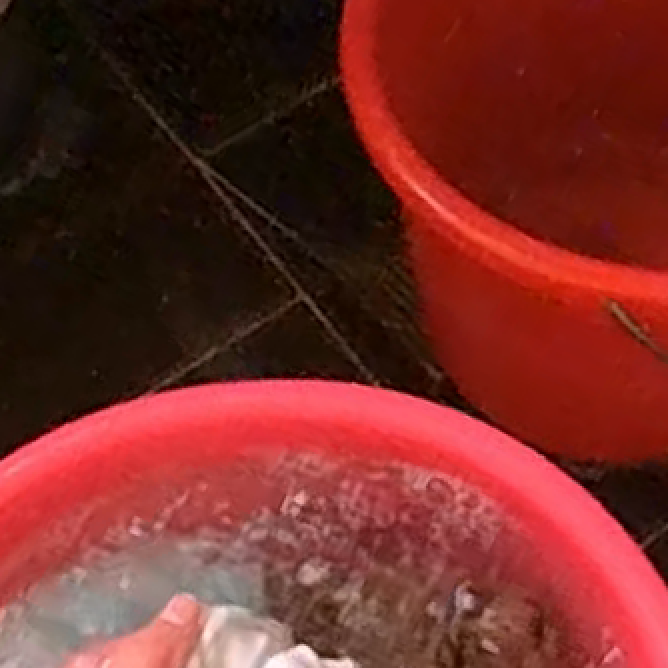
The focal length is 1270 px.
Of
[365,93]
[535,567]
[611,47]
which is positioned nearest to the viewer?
[535,567]

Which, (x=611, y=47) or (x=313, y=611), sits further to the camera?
(x=611, y=47)

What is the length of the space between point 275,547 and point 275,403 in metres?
0.07

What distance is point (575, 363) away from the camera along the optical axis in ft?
2.72

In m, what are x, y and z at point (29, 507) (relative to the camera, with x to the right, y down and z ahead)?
(-0.133, 0.076, 0.568)

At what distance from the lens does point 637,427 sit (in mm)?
828

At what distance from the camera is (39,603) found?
57.3cm

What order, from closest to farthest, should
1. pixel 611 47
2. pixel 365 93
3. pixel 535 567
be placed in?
pixel 535 567
pixel 365 93
pixel 611 47

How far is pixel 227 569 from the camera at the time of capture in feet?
1.90

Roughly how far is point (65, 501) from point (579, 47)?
42.8 cm

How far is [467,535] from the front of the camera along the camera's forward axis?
1.861ft

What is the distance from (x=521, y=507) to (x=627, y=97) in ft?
1.11

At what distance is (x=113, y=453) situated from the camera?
0.58 metres

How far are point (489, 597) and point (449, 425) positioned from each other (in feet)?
0.26

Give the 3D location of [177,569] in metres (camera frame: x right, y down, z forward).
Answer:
(-0.070, 0.106, 0.578)

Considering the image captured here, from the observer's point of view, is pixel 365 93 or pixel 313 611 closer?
pixel 313 611

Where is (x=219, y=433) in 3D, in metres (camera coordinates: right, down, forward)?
(-0.052, 0.045, 0.586)

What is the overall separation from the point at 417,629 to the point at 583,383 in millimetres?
319

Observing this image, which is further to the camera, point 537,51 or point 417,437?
point 537,51

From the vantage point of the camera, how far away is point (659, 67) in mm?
778

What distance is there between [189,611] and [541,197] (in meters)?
0.47

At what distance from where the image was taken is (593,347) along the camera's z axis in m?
0.82

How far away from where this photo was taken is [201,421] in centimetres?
58.5
